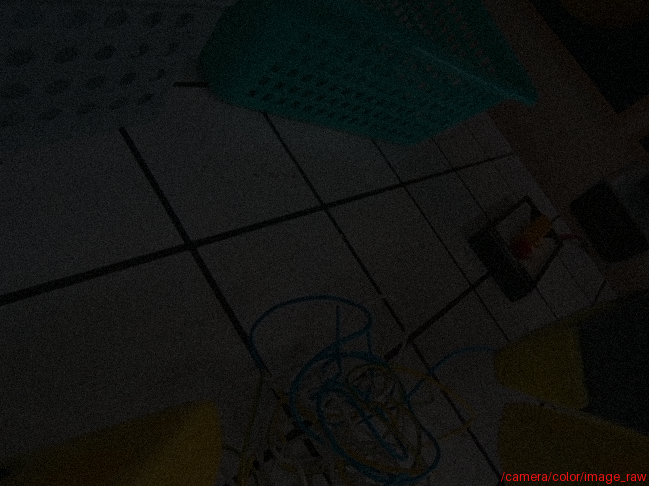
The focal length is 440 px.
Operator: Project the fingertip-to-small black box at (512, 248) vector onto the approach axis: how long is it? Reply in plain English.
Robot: Depth-wise, along the approach, the small black box at (512, 248) lies in front of the fingers by 28.7 centimetres.
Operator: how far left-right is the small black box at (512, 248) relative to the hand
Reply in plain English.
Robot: Measured left/right from the fingertips, the small black box at (512, 248) sits 13.9 centimetres to the right.
